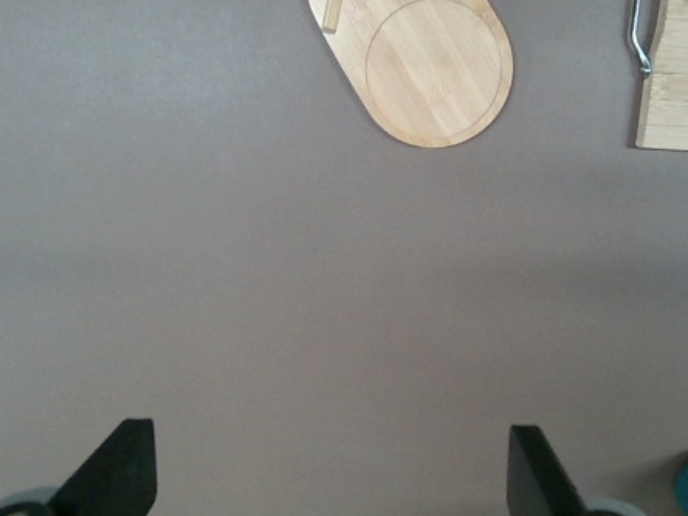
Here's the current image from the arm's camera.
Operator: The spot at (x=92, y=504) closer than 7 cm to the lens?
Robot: No
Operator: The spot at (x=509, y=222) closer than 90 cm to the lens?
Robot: Yes
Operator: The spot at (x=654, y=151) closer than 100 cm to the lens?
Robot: Yes
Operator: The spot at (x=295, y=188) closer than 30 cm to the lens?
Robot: No
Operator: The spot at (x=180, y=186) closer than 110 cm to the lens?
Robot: Yes
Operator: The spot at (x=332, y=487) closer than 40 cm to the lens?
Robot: No
